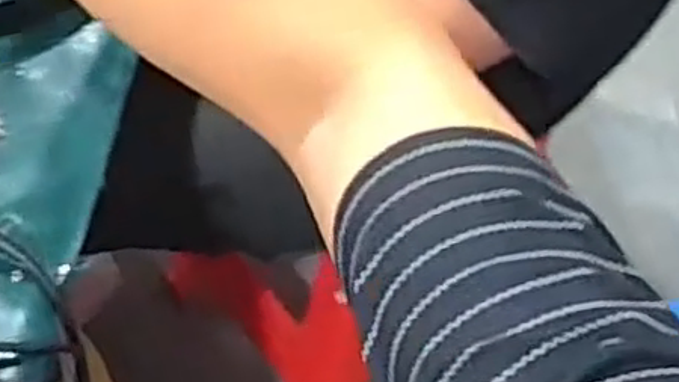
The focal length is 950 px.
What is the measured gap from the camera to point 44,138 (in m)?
0.65

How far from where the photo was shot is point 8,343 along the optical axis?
1.850 ft

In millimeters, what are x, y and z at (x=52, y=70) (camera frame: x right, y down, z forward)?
(-211, -89, 682)

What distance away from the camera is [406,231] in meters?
0.30

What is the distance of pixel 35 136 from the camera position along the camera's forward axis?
0.65m

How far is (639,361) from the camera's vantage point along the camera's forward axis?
255 mm

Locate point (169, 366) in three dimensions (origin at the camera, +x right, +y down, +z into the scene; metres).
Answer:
(-0.241, 0.248, 1.319)

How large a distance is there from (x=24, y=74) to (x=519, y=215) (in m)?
0.49

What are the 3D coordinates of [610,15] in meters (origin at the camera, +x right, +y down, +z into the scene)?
(0.204, -0.133, 0.769)

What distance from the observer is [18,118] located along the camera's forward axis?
65.8 centimetres

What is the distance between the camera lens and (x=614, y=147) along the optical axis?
1700 millimetres

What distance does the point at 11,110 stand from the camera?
66.3 centimetres

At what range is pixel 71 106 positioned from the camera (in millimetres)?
666
